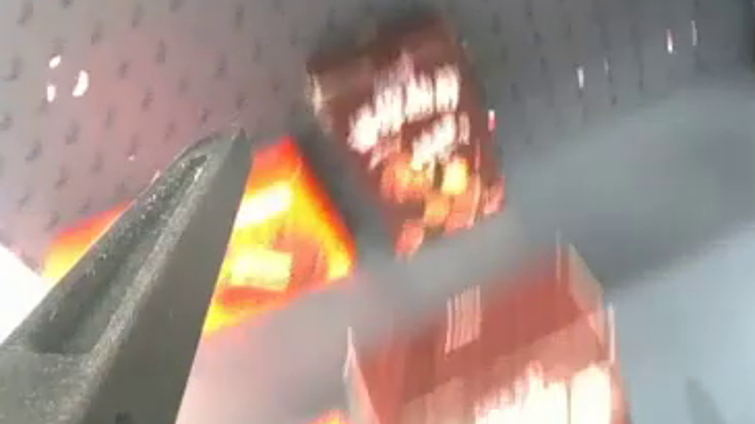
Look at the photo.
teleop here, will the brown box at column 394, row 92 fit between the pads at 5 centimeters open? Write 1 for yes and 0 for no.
0
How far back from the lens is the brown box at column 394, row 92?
40.0 centimeters
